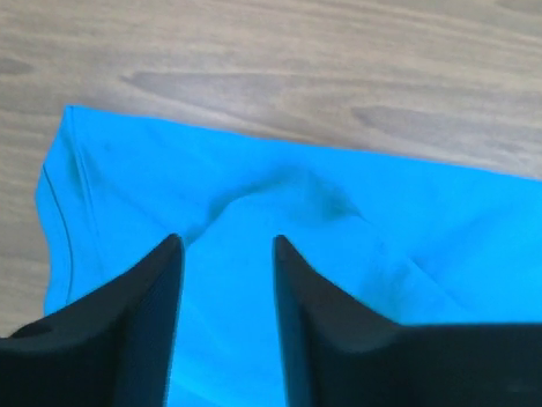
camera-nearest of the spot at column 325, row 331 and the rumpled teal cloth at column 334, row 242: The spot at column 325, row 331
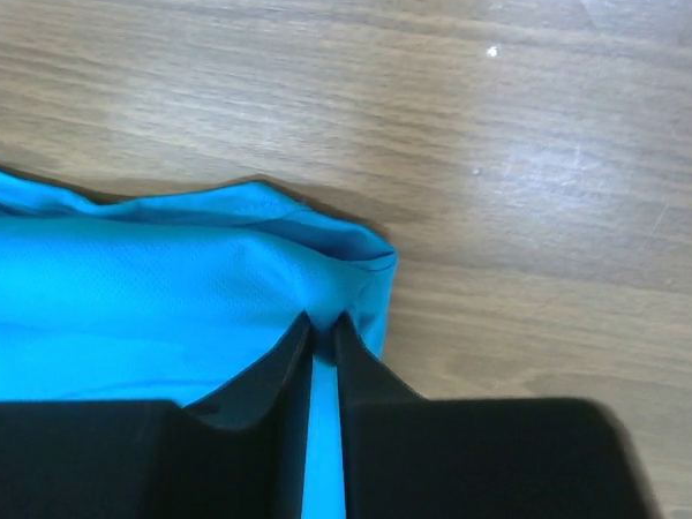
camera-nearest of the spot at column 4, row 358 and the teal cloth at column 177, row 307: The teal cloth at column 177, row 307
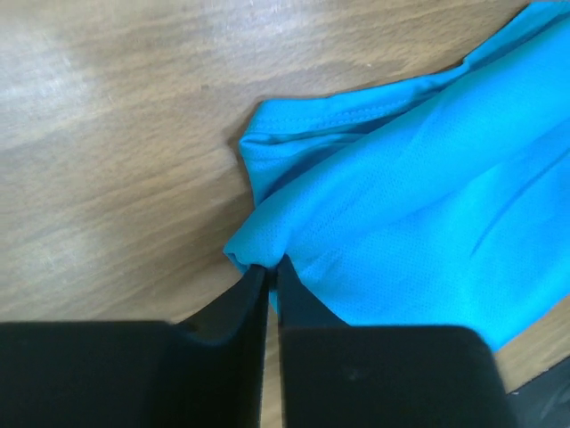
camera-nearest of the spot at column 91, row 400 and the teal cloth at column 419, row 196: The spot at column 91, row 400
